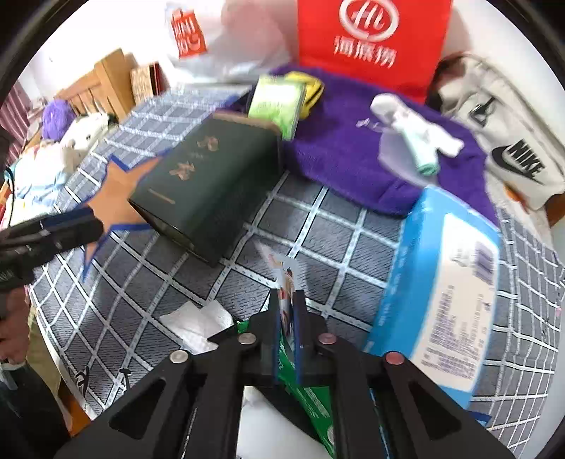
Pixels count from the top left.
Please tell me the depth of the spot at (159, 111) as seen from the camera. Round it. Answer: 29 centimetres
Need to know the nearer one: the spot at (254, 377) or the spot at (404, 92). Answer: The spot at (254, 377)
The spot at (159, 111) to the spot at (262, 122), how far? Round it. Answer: 28 centimetres
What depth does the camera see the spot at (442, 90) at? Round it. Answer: 22 centimetres
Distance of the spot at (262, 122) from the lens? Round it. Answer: 17 centimetres
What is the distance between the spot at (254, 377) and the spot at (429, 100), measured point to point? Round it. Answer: 42 centimetres
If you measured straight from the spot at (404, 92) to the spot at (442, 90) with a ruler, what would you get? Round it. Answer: 7 centimetres
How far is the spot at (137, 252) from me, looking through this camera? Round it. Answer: 18 centimetres
